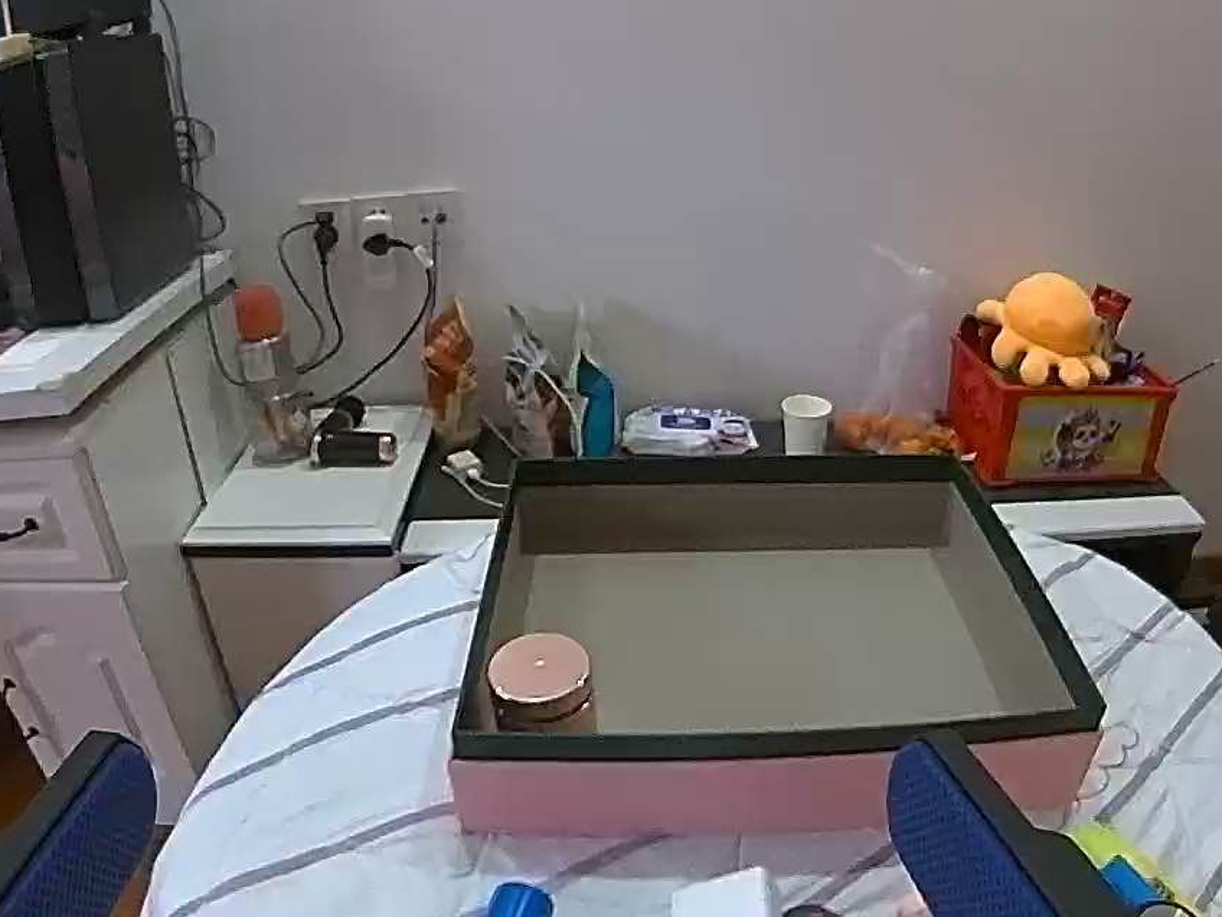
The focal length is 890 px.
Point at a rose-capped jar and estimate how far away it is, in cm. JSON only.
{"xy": [538, 682], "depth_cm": 36.8}
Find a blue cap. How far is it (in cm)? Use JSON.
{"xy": [516, 916], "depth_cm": 30.1}
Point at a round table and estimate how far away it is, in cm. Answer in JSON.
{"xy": [245, 772], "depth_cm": 39.9}
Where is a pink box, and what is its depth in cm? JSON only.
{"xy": [764, 787], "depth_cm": 33.4}
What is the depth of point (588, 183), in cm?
123.8
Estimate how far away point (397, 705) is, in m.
0.434
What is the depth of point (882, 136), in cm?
115.5
